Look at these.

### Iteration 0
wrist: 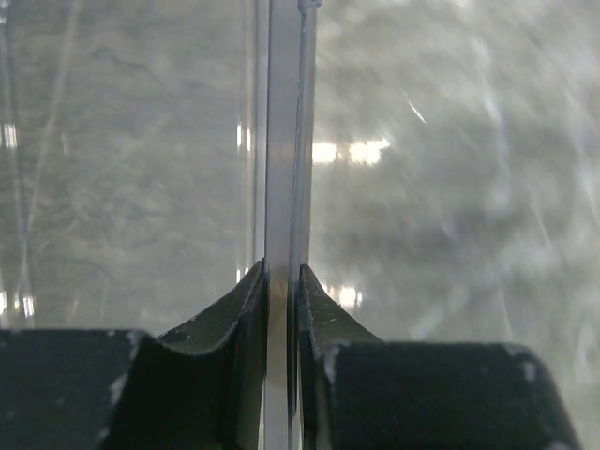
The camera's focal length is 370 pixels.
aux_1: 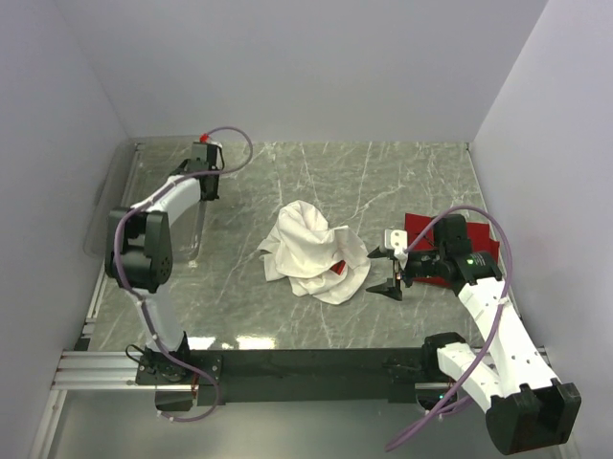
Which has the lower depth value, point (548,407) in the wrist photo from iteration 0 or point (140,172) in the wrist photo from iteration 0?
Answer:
Point (548,407) in the wrist photo from iteration 0, by the look of it.

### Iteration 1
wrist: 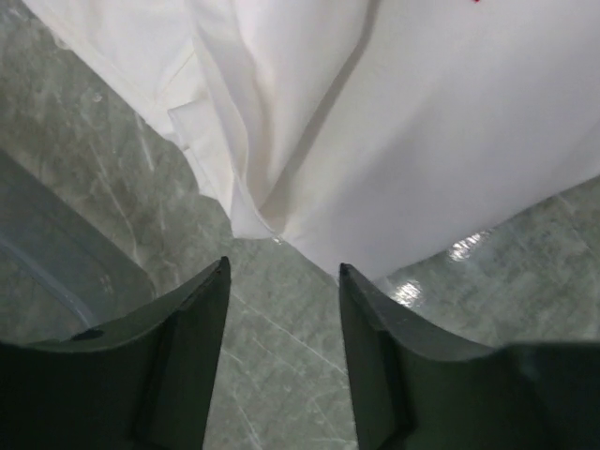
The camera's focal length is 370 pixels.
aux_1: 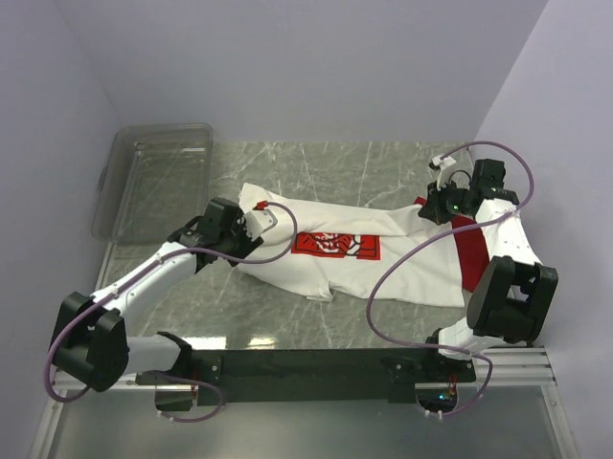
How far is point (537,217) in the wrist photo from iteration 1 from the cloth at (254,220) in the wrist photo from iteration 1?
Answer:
Around 0.156 m.
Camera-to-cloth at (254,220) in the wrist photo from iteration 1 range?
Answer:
It's 0.212 m away.
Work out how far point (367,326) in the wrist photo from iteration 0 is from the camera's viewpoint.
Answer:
Approximately 0.214 m.
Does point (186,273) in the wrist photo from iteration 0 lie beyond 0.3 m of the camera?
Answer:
no
